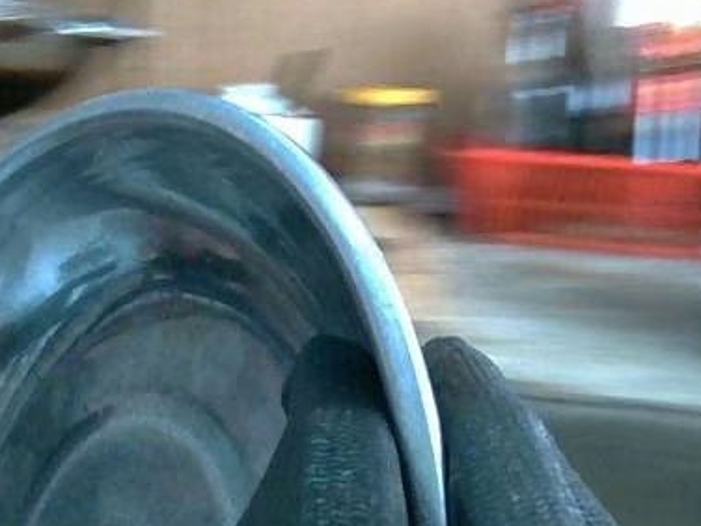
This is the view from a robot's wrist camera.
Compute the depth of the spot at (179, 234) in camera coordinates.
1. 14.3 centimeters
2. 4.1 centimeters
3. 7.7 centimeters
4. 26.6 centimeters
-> 1. 14.3 centimeters
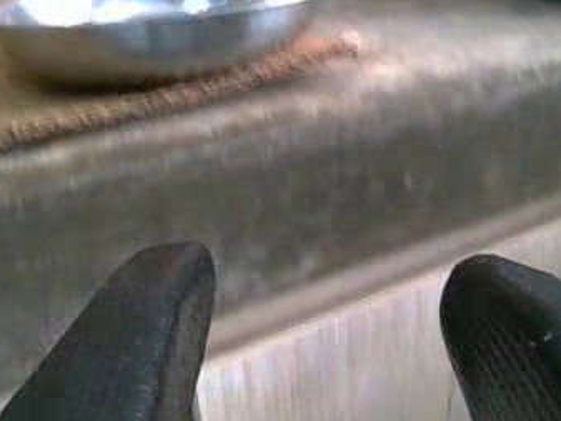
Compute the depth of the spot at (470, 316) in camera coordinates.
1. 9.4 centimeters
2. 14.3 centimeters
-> 1. 9.4 centimeters
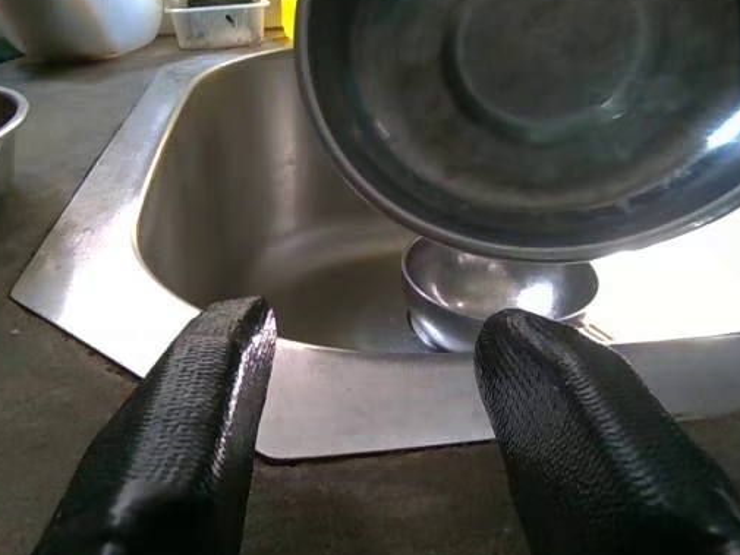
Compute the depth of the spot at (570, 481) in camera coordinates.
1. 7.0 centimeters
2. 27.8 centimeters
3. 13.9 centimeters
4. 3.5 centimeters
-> 1. 7.0 centimeters
